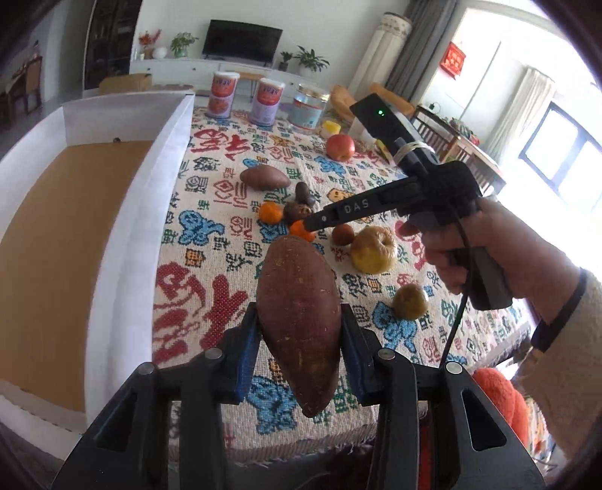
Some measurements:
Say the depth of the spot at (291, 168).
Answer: 42.5 centimetres
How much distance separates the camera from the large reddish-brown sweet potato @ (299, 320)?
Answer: 9.5 centimetres
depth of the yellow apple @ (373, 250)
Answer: 27.5 centimetres
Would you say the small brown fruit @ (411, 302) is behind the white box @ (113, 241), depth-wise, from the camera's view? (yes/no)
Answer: yes
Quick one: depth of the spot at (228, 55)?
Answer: 193.2 centimetres
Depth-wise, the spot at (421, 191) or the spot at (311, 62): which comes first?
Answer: the spot at (421, 191)
